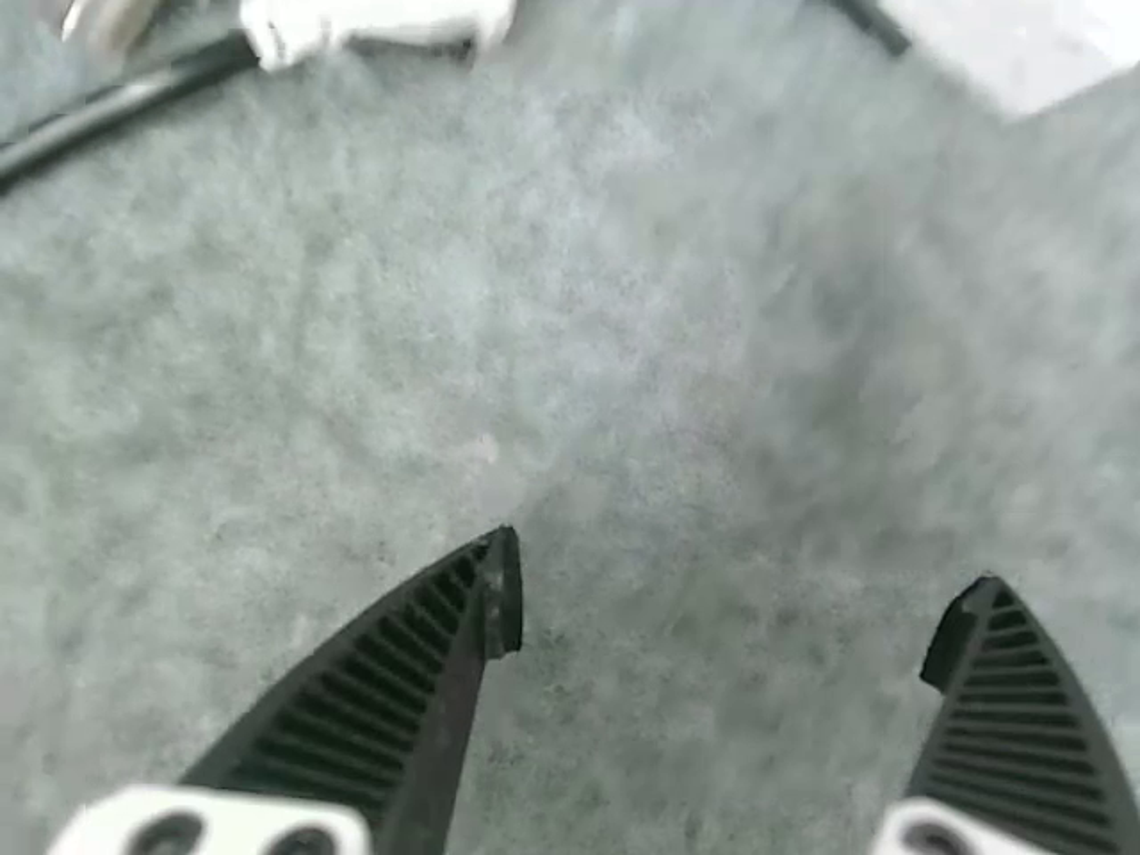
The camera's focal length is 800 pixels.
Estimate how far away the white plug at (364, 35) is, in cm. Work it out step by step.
Physical size ≈ 4.1 cm
Edges: (248, 35), (504, 35)
Size in pixels = 504 - 248 = 256 px
Depth = focal length * physical size / size in pixels = 800 * 4.1 / 256 = 12.8 cm
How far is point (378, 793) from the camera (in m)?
0.080
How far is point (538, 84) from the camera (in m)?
0.139
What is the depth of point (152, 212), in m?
0.125
